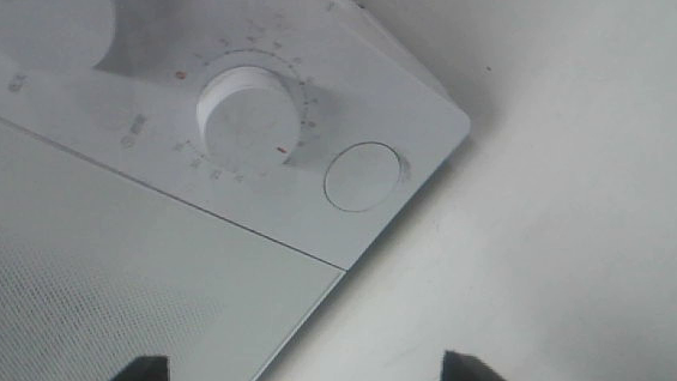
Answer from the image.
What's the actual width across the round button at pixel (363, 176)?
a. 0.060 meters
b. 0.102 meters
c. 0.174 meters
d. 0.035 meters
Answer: d
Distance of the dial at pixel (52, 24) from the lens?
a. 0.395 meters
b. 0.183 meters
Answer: b
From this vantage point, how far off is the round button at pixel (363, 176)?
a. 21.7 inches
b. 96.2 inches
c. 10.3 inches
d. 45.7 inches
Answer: c
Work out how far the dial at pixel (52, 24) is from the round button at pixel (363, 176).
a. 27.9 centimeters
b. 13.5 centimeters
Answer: b
